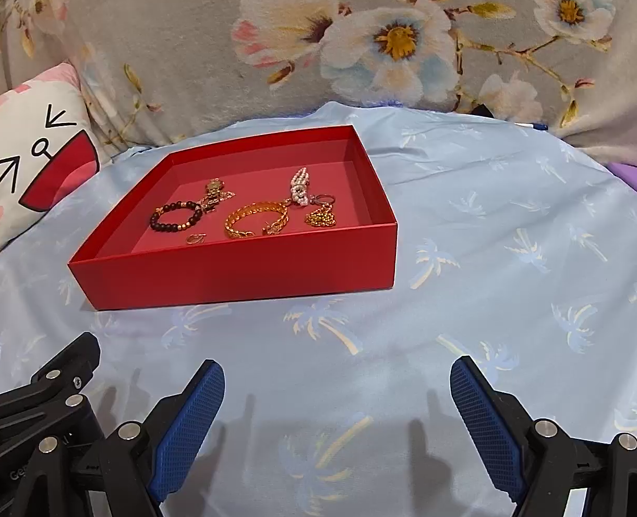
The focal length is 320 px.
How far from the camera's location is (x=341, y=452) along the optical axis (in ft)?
0.416

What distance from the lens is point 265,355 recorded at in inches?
6.97

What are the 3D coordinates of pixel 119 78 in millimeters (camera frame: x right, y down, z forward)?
(-391, -355, 470)

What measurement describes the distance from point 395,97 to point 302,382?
49.1 centimetres

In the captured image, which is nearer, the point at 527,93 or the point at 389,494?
the point at 389,494

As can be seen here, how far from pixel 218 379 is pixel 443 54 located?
0.536 m

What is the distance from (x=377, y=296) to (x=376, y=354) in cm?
4.7

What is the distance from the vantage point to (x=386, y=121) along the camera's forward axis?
0.427 m

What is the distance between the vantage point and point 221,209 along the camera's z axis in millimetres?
327

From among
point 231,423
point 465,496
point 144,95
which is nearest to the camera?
point 465,496

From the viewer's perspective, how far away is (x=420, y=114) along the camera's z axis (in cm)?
45.3

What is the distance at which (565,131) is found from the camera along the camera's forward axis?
0.413 m

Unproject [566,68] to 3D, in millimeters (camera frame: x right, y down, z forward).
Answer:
(409, -335, 352)

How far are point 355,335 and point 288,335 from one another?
0.039 m

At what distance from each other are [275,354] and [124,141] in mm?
642

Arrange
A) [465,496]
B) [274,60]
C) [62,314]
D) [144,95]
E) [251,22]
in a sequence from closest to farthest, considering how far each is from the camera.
[465,496]
[62,314]
[251,22]
[274,60]
[144,95]

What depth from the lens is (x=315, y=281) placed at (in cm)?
20.5

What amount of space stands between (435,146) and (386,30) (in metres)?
0.214

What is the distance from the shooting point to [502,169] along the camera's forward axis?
329 mm

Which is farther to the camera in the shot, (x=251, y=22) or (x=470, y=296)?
(x=251, y=22)

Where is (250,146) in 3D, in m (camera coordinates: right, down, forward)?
(-0.085, -0.140, 0.381)

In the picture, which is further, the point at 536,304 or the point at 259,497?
the point at 536,304

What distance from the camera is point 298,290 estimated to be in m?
0.208
